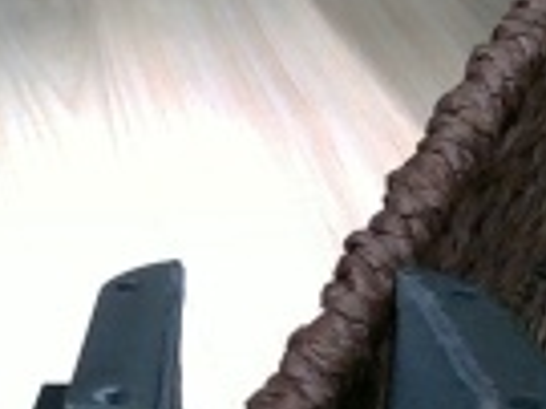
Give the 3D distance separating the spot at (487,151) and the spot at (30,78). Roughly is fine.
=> They're about 9 in apart.
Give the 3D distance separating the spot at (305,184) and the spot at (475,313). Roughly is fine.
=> They're about 7 in apart.
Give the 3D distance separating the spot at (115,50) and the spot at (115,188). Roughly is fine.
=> They're about 3 in apart.
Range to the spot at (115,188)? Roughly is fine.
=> Close to 11 in.
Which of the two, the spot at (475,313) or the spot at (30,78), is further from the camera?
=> It would be the spot at (30,78).
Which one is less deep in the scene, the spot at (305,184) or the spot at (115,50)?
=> Should be the spot at (305,184).
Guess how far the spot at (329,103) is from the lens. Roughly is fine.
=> It's 12 in away.
